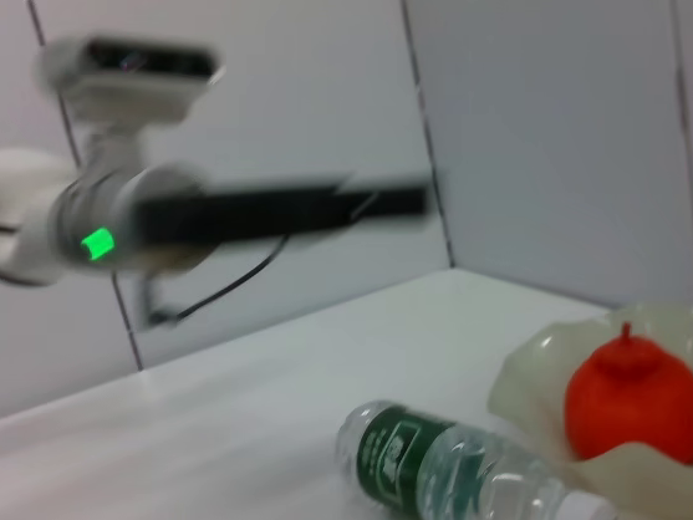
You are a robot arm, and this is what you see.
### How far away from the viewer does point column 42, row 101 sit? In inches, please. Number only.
31.2

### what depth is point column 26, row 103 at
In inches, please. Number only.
31.0

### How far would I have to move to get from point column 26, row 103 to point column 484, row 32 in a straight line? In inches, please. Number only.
18.8

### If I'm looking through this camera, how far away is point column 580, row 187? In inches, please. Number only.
28.5

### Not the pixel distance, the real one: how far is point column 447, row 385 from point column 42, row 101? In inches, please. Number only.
19.9

